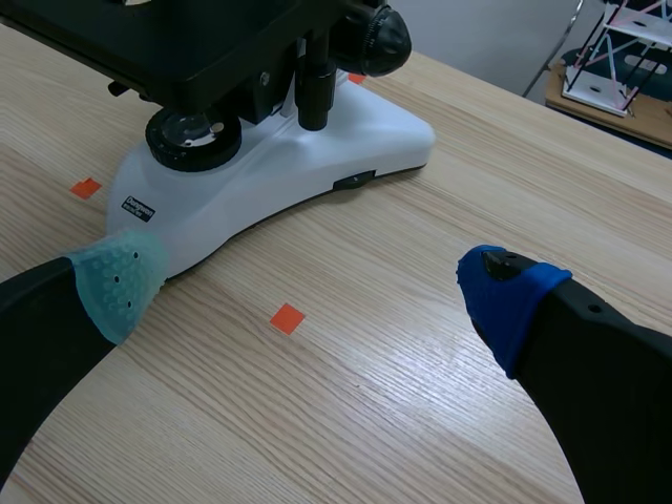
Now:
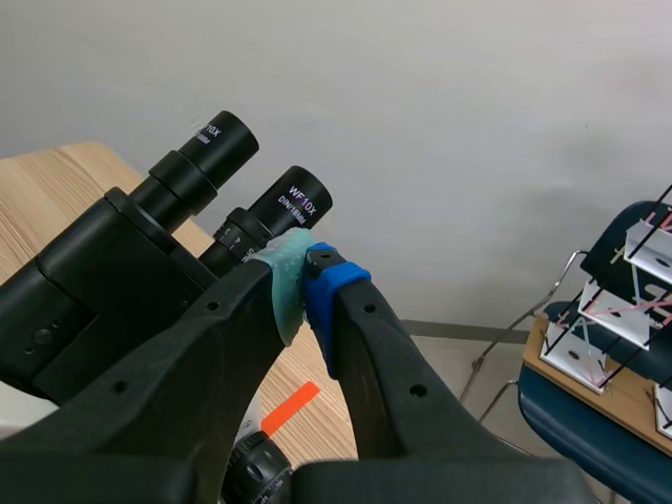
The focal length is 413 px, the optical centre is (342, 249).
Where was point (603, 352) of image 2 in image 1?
[623, 83]
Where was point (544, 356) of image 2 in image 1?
[566, 92]
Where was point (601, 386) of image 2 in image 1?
[624, 109]
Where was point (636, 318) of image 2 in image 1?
[662, 26]
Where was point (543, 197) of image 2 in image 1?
out of view
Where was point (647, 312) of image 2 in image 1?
[670, 21]
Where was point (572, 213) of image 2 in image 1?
out of view
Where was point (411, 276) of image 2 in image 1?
hidden
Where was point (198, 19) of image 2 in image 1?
out of view
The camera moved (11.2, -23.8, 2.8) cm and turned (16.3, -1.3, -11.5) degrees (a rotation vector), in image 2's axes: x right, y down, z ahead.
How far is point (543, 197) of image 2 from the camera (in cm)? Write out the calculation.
In image 1: out of view, so can't triangulate
Depth by eye ≈ 115.8 cm
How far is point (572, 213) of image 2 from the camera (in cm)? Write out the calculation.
In image 1: out of view, so can't triangulate
Depth by eye ≈ 119.1 cm
